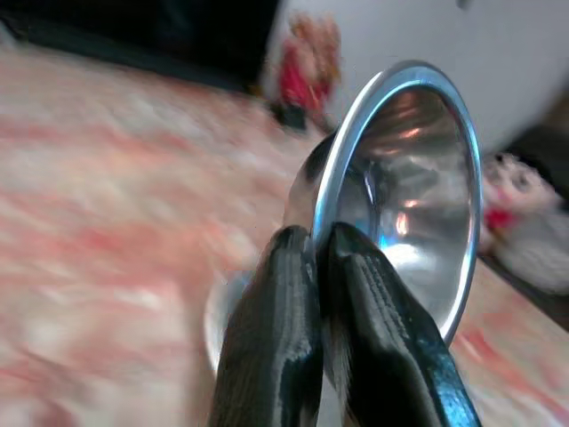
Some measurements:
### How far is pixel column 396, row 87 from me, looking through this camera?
~10.6 centimetres

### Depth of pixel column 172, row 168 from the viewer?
~46.7 centimetres

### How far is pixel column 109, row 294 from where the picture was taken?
~26.3 centimetres

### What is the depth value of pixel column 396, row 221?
~17.2 centimetres

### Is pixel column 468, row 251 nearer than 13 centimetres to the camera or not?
nope

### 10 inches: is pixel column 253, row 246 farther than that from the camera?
yep

